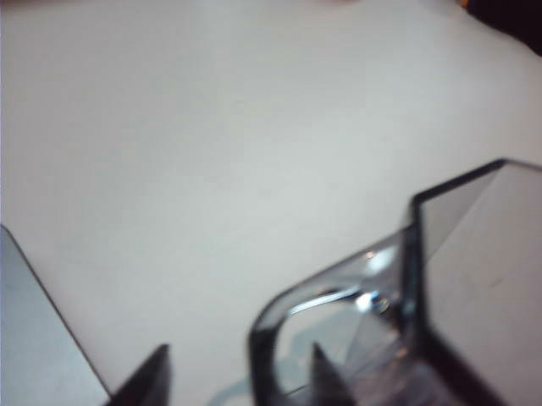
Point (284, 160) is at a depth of 0.243 m.
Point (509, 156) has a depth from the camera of 0.273 m.
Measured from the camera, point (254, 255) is 0.190 m away.
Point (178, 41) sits 0.334 m from the camera.
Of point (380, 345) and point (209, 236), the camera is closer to point (380, 345).
